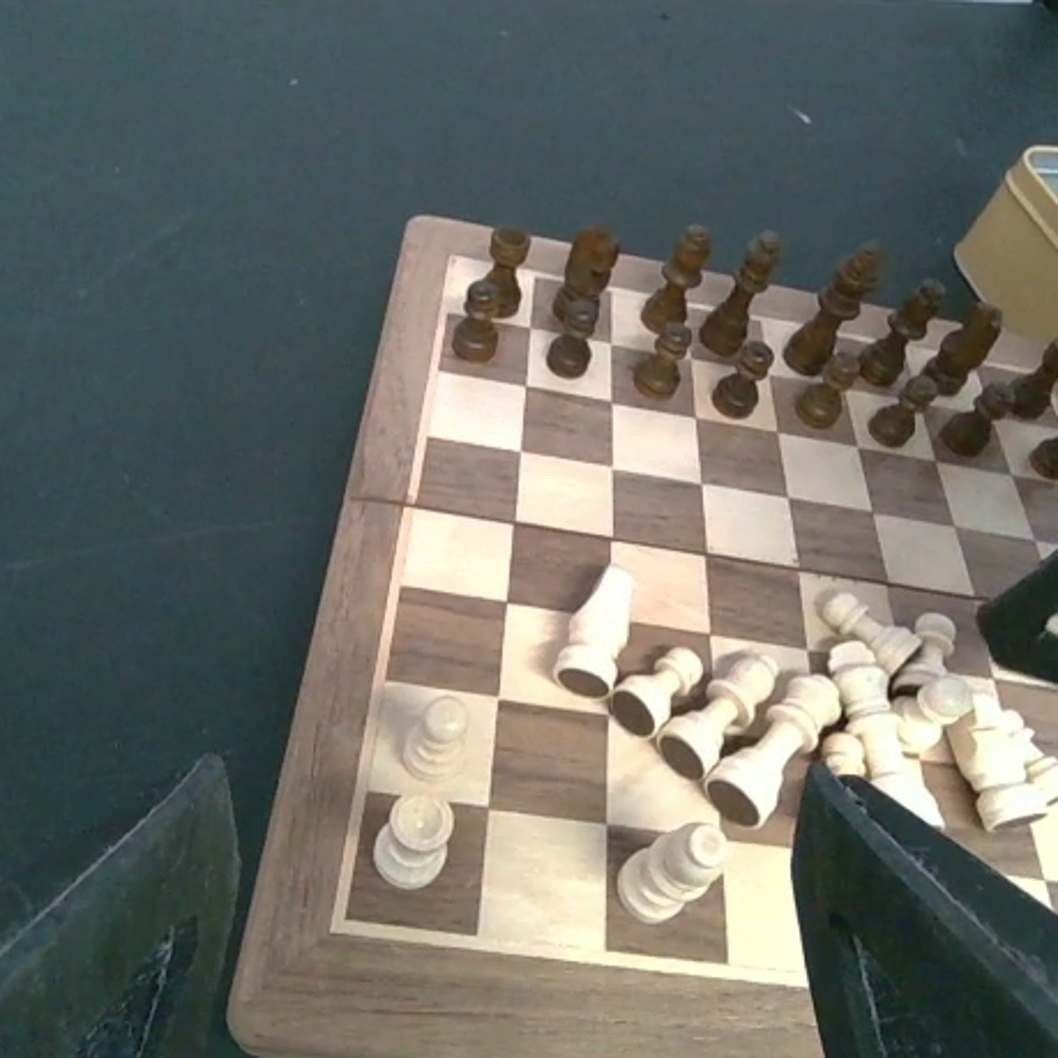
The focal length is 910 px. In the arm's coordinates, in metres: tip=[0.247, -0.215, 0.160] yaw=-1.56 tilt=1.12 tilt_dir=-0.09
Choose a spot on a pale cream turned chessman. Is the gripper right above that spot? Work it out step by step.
Pale cream turned chessman: pixel (690, 741)
Going straight down, the gripper lands at: (395, 1019)
Offset right in the image: about 0.068 m
Offset up in the image: about 0.063 m
Image right, in the arm's axes = (cos(yaw), sin(yaw)) = (cos(-1.56), sin(-1.56)) = (0.011, -1.000)
Image up, in the arm's axes = (-sin(yaw), cos(yaw)) = (1.000, 0.011)
Move = offset right * image right + offset up * image up = 0.068 * (0.011, -1.000) + 0.063 * (1.000, 0.011) = (0.064, -0.067) m
Target = tip + move = (0.247, -0.215) + (0.064, -0.067) = (0.311, -0.282) m
Distance to move = sqrt(0.064^2 + (-0.067)^2) = 0.093 m
Lined up (within 0.02 m)? 0.093 >= 0.02, so no
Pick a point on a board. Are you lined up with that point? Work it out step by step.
Board: pixel (505, 480)
Going straight down, the gripper lands at: (395, 1019)
Offset right in the image: about 0.021 m
Offset up in the image: about 0.152 m
Image right, in the arm's axes = (cos(yaw), sin(yaw)) = (cos(-1.56), sin(-1.56)) = (0.011, -1.000)
Image up, in the arm's axes = (-sin(yaw), cos(yaw)) = (1.000, 0.011)
Move = offset right * image right + offset up * image up = 0.021 * (0.011, -1.000) + 0.152 * (1.000, 0.011) = (0.152, -0.019) m
Target = tip + move = (0.247, -0.215) + (0.152, -0.019) = (0.399, -0.234) m
Distance to move = sqrt(0.152^2 + (-0.019)^2) = 0.153 m
Lined up (within 0.02 m)? 0.153 >= 0.02, so no
